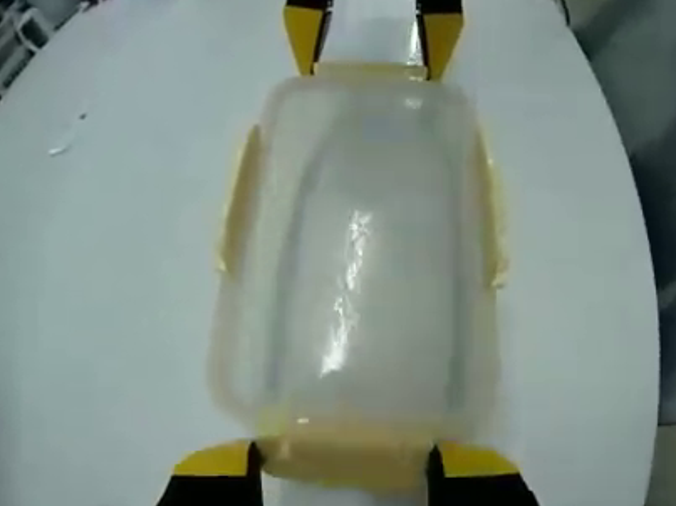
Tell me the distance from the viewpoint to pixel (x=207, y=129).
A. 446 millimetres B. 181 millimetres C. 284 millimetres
C
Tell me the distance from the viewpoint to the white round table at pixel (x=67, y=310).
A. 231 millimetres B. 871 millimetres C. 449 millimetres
A
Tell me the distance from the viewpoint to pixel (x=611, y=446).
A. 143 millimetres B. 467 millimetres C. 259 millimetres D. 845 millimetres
A
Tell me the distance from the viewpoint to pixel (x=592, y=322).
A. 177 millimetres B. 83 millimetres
A
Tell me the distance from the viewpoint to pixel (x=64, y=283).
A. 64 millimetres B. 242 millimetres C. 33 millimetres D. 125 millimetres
B
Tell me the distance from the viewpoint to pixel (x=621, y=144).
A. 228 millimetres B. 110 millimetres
A
